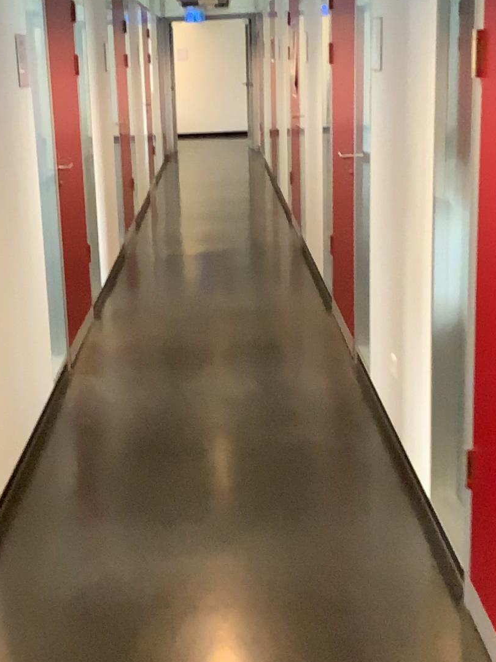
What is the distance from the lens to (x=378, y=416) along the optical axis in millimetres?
4415

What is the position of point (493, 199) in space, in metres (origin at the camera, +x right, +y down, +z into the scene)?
(0.59, -0.32, 2.38)

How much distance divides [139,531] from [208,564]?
33cm

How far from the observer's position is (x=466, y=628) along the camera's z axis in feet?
9.18

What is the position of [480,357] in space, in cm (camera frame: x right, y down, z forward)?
(62, 7, 266)

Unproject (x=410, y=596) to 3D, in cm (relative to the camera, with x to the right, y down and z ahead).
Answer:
(48, 78, 300)

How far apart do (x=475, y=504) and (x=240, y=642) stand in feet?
2.47

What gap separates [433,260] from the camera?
317cm

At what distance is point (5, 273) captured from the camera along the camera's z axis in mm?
3547

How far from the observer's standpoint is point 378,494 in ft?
12.0

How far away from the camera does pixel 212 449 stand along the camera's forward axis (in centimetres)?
407

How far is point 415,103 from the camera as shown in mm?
3307

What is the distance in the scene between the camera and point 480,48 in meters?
2.44

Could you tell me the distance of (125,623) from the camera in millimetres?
2857
